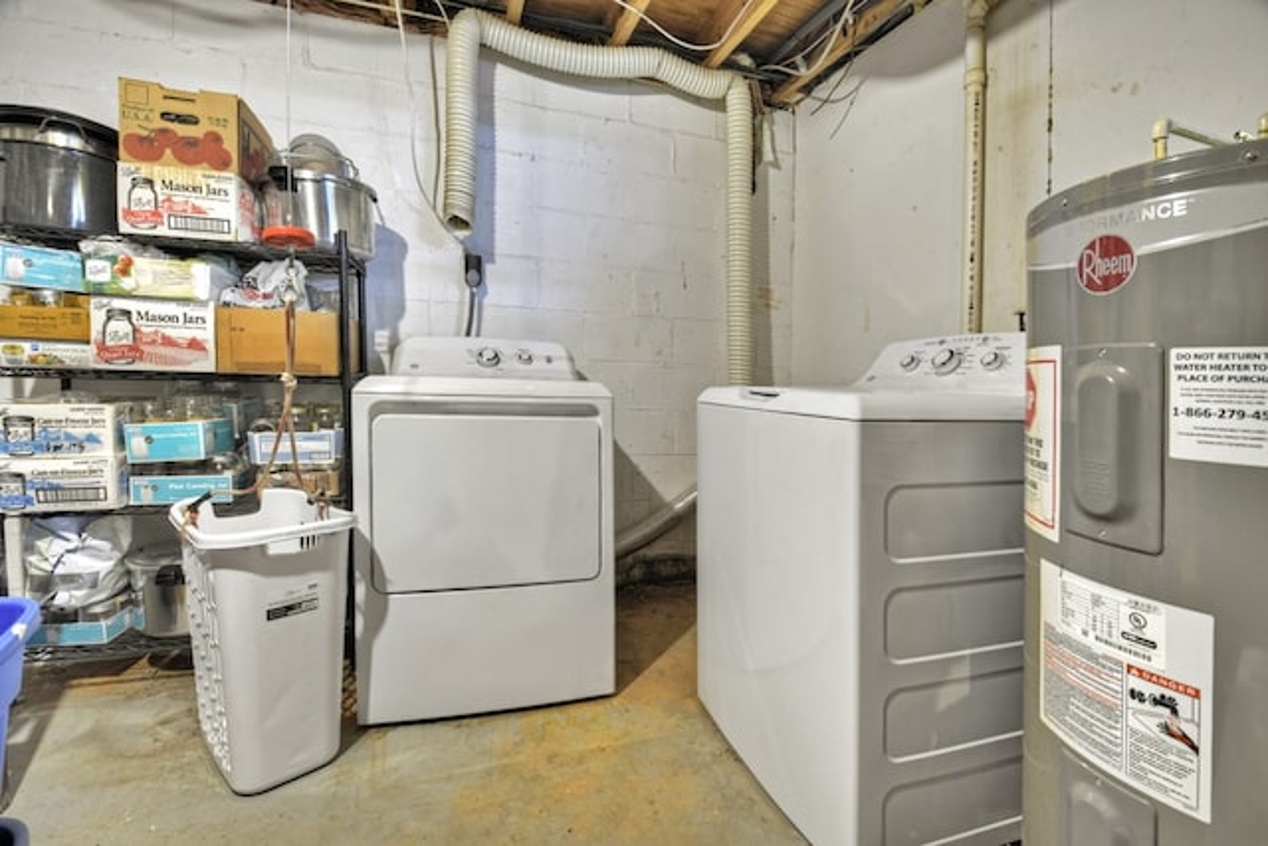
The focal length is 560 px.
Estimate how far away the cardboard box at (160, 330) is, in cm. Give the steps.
Opposite edges: (90, 332), (215, 338)
Physical size ≈ 35.8 cm
Size in the image = sqrt((215 - 90)^2 + (338 - 332)^2) = 125 px
Distance = focal length * physical size / size in the image = 560 * 35.8 / 125 = 160.4 cm
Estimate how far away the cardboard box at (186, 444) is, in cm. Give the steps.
Opposite edges: (124, 444), (234, 439)
Physical size ≈ 32.1 cm
Size in the image = sqrt((234 - 124)^2 + (444 - 439)^2) = 110 px
Distance = focal length * physical size / size in the image = 560 * 32.1 / 110 = 163.4 cm
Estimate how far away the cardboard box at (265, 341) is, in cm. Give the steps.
Opposite edges: (215, 339), (339, 342)
Physical size ≈ 37.3 cm
Size in the image = sqrt((339 - 215)^2 + (342 - 339)^2) = 124 px
Distance = focal length * physical size / size in the image = 560 * 37.3 / 124 = 168.5 cm
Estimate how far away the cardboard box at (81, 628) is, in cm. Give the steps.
Opposite edges: (34, 636), (132, 625)
Physical size ≈ 28.7 cm
Size in the image = sqrt((132 - 34)^2 + (636 - 625)^2) = 99 px
Distance = focal length * physical size / size in the image = 560 * 28.7 / 99 = 162.3 cm
